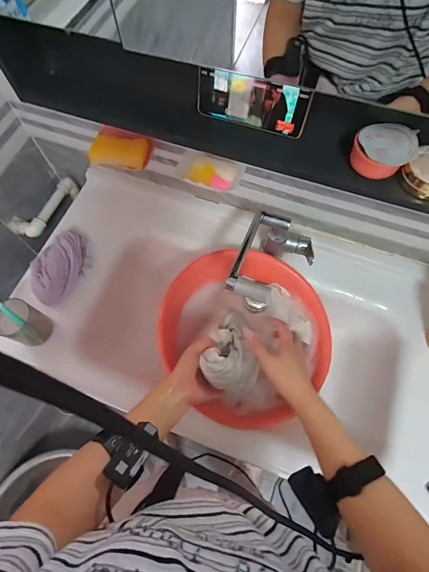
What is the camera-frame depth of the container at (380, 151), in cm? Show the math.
Opposite edges: (350, 152), (418, 152)
Real size across the view ≈ 9.7 cm
Size in the image = 418 − 350 = 68 px
Focal length ≈ 310 px
Distance = focal length × real size / size in the image = 310 × 9.7 / 68 = 44.2 cm
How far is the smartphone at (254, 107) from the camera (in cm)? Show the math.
Opposite edges: (197, 89), (306, 115)
Real size across the view ≈ 16.8 cm
Size in the image = √((306 − 197)² + (115 − 89)²) = 112 px
Distance = focal length × real size / size in the image = 310 × 16.8 / 112 = 46.5 cm
